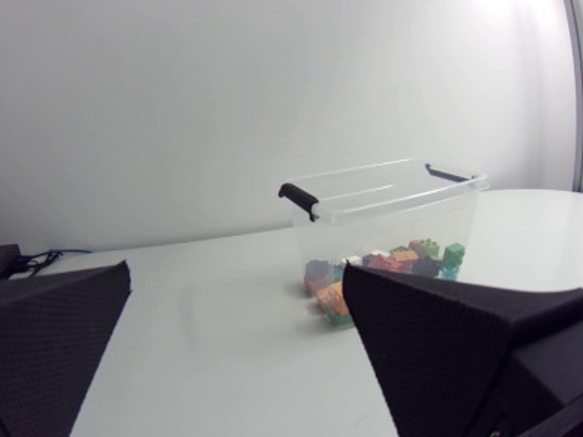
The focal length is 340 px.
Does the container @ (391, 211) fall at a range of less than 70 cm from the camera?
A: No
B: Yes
B
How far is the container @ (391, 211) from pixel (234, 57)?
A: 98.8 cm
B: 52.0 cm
B
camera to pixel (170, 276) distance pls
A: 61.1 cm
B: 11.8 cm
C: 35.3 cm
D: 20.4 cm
A
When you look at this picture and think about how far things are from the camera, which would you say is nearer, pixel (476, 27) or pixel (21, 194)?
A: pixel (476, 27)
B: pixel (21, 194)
B
